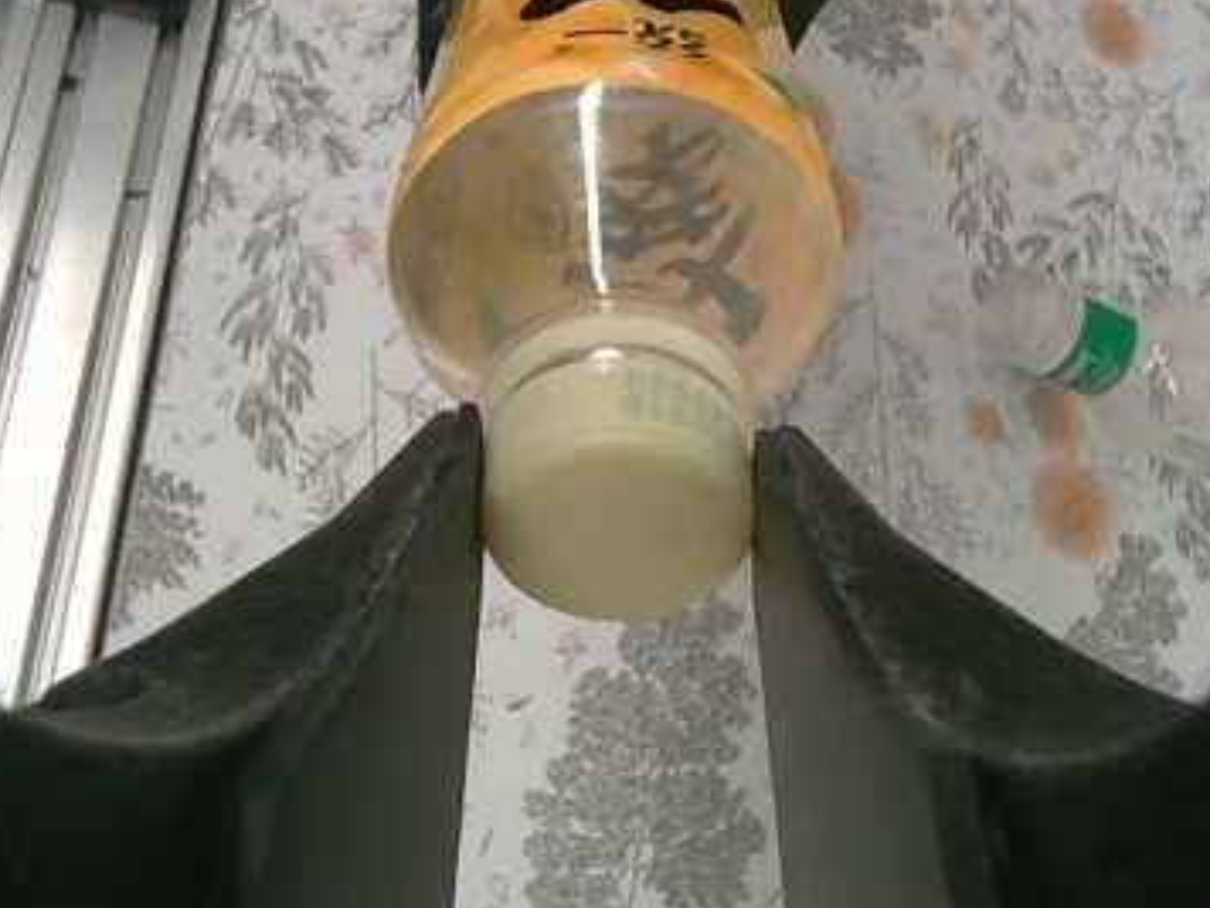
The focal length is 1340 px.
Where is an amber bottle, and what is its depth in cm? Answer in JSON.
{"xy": [623, 120], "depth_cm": 15.8}
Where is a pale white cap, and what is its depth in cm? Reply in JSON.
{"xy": [620, 484], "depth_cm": 13.8}
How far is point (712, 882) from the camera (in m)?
0.468
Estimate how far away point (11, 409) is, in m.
0.442
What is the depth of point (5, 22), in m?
0.486
